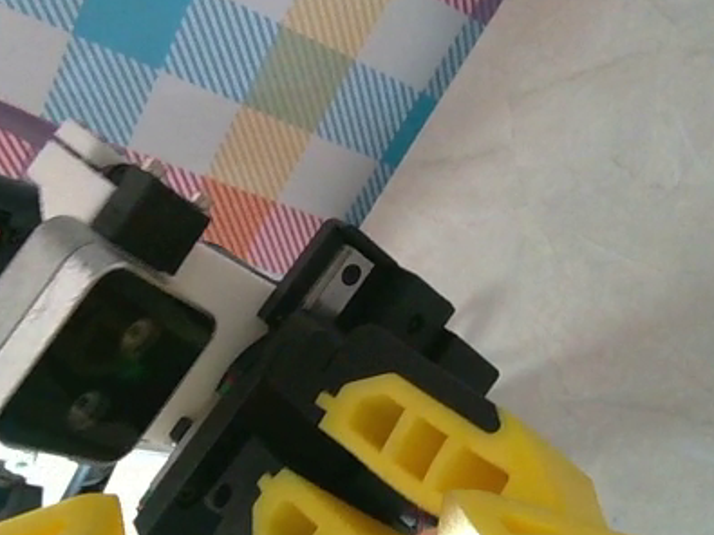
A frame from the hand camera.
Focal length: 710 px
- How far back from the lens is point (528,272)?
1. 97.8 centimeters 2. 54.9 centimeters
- 2. 54.9 centimeters
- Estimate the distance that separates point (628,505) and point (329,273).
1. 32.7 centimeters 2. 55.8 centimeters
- 1. 32.7 centimeters
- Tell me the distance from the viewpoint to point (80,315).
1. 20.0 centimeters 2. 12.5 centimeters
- 2. 12.5 centimeters
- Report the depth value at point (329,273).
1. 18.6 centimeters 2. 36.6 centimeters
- 1. 18.6 centimeters
